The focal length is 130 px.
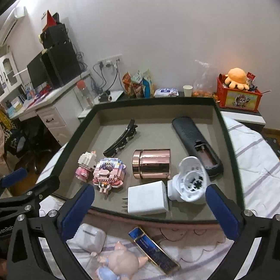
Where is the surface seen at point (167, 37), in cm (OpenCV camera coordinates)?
(18.8, -75.9, 74.6)

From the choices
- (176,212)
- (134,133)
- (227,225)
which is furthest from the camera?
(134,133)

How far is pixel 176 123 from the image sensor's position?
0.267 metres

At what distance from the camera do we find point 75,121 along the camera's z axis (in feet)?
3.388

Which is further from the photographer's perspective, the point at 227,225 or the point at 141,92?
the point at 141,92

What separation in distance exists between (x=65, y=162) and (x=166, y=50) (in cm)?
99.9

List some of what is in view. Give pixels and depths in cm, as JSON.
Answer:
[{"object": "copper can", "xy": [151, 164], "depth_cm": 17.6}, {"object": "dark box tray", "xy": [221, 121], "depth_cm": 19.6}, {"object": "black hair clip", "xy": [120, 140], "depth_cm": 25.6}, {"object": "blue lighter", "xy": [151, 248], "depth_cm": 12.2}, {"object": "white charger", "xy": [147, 200], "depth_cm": 15.2}, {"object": "black remote", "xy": [195, 138], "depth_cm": 22.3}]

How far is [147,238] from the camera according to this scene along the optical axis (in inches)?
5.24

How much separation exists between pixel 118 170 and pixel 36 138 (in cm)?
161.5

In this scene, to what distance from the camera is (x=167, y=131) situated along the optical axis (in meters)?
0.271

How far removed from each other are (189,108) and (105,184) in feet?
0.720

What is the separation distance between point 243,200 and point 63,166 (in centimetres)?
27.7

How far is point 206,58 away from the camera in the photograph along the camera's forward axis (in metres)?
0.763

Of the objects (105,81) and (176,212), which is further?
(105,81)

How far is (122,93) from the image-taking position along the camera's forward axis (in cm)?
118.5

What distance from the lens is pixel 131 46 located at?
87.4 cm

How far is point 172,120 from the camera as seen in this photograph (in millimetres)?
286

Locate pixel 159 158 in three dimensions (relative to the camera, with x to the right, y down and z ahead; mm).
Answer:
(26, 24, 175)
